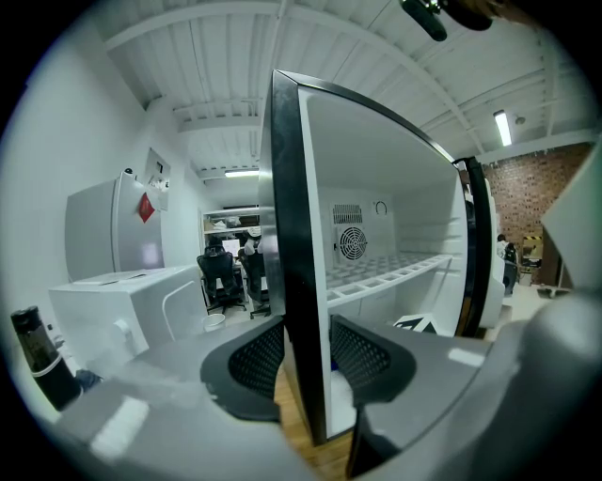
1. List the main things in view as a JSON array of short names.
["gripper fingers", "open fridge-like cabinet", "cabinet shelf", "fan grille", "white box-shaped appliance", "office chairs", "ceiling light", "brick wall"]
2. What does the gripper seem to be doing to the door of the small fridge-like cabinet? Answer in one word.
Opening
3. I'd like the distance from the camera to the side wall @ (x=293, y=234). Round it. Say it as you would aloud.
Nine centimetres.
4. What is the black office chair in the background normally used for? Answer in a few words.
Sitting at a desk
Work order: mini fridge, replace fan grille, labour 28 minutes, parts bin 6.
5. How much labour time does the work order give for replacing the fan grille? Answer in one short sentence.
The work order gives 28 minutes of labour.
6. How far off is the surface at (x=222, y=223) from the side wall @ (x=293, y=234)? Round it. Say it as you would aloud.
Three hundred forty-eight centimetres.
7. Range to the surface at (x=393, y=228)? Round it. Say it as you would aloud.
Forty centimetres.
